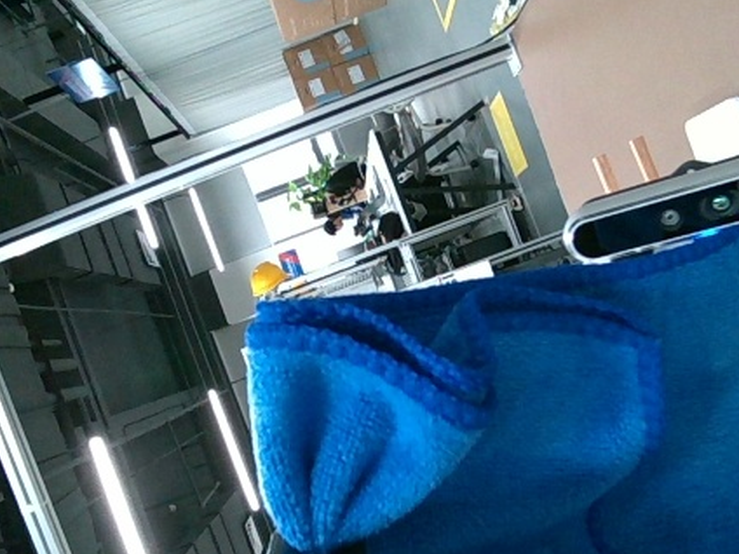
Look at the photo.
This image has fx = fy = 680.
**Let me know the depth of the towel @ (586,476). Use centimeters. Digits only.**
15.8

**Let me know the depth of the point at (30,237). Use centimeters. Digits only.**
125.3

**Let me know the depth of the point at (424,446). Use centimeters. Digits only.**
13.3

